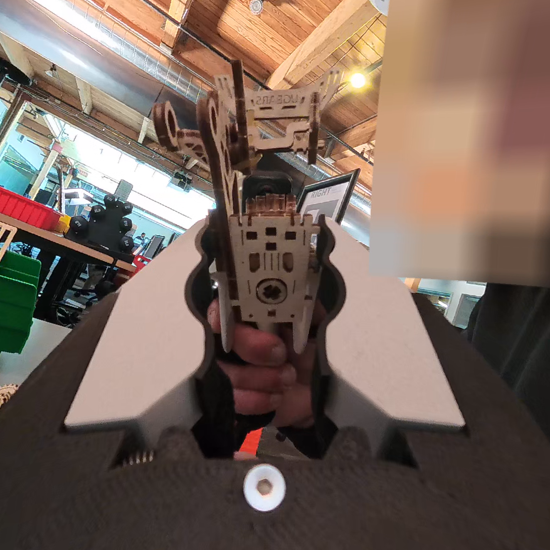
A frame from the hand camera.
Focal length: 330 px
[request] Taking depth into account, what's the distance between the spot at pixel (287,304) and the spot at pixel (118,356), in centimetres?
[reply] Approximately 8.1 cm.
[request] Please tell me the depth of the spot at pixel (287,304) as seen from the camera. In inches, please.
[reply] Its depth is about 5.7 in.
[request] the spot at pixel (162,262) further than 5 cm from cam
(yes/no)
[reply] Yes.
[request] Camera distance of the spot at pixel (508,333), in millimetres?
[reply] 317 mm, roughly.
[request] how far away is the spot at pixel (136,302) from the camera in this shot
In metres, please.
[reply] Estimated at 0.089 m.
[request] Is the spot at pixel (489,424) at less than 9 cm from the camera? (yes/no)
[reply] Yes.
